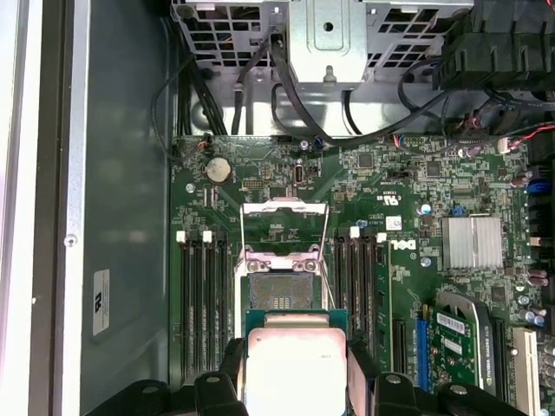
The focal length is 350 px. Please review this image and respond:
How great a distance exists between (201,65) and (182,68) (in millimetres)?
27

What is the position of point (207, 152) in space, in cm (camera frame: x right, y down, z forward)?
(-5.8, -5.0, 28.8)

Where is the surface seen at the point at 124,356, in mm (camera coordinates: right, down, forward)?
(-88, 84, 198)

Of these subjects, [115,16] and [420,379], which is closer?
[115,16]

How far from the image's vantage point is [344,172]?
29.1 centimetres

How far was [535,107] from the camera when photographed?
22.2 centimetres

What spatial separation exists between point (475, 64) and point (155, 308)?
278mm

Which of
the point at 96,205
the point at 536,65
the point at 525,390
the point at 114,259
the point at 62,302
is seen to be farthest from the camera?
the point at 525,390

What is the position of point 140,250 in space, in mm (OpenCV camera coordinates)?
(-89, 25, 224)

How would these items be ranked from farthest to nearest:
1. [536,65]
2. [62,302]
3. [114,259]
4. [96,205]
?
1. [536,65]
2. [114,259]
3. [96,205]
4. [62,302]

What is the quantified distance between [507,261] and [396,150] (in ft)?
0.435

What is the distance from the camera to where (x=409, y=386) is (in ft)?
0.347

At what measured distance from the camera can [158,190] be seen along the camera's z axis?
0.261 meters

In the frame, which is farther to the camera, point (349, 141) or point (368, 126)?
point (368, 126)

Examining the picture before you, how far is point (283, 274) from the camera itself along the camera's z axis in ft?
0.920

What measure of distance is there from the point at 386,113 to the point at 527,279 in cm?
18.6

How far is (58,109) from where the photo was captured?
0.444 feet

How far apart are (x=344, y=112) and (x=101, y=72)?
206 mm

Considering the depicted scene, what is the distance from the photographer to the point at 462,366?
224 millimetres

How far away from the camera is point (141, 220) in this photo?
22.5 centimetres

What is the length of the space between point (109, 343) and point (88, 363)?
2.2 cm

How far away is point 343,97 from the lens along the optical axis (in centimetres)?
30.7
